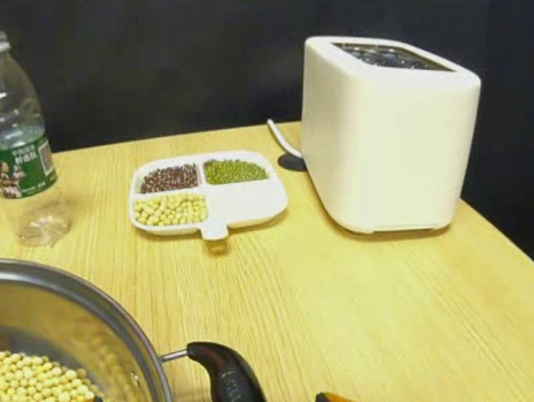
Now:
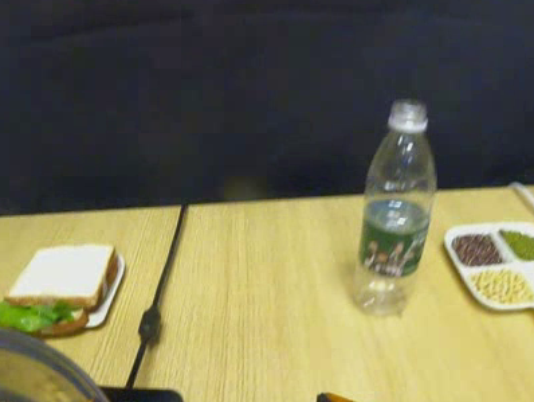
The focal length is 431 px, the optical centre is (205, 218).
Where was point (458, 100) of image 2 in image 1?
[197, 41]
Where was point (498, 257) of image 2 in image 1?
[191, 184]
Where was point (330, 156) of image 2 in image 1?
[68, 113]
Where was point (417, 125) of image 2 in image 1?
out of view
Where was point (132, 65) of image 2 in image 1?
out of view
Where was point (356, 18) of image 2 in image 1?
out of view
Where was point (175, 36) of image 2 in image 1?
out of view
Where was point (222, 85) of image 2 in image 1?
out of view
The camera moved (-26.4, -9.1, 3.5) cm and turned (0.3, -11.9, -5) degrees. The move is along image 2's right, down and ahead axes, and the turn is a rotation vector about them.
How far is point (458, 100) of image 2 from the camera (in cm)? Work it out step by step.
In image 1: (197, 41)
Lens distortion: too large to triangulate
Estimated depth ~ 59.4 cm
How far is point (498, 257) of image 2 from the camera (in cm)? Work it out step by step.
In image 1: (191, 184)
Lens distortion: too large to triangulate
Estimated depth ~ 41.5 cm
